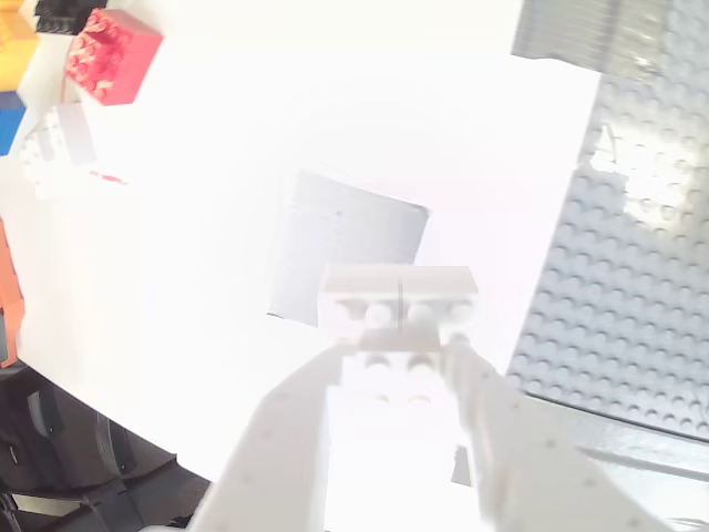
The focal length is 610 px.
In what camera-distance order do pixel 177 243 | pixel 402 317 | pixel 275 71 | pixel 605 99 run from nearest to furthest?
1. pixel 402 317
2. pixel 605 99
3. pixel 275 71
4. pixel 177 243

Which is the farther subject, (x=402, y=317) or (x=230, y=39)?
(x=230, y=39)

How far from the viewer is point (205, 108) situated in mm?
224

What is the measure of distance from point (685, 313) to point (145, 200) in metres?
0.219

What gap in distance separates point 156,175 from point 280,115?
0.211 feet

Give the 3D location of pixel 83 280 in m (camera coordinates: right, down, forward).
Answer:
(-0.151, 0.019, 0.264)

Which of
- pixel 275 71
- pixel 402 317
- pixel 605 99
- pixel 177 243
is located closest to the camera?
pixel 402 317

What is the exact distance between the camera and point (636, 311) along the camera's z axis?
0.627ft

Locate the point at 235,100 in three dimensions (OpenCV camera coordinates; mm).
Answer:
(-58, -54, 219)

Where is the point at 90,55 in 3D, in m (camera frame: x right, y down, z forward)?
(-0.117, -0.074, 0.199)

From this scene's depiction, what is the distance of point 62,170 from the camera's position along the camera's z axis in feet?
0.751

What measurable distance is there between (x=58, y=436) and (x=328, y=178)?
404mm

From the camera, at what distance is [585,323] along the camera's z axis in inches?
7.81

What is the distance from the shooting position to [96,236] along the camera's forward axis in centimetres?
25.5

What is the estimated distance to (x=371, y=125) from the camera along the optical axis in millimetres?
207

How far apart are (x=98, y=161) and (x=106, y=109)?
25mm

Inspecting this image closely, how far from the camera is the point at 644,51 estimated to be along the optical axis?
0.173 meters

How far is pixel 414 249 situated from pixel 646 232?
0.081 m

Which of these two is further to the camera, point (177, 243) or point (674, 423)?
point (177, 243)

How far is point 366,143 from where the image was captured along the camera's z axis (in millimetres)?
209

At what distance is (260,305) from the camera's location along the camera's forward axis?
235 mm

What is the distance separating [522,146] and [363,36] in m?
0.066

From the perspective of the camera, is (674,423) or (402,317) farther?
(674,423)
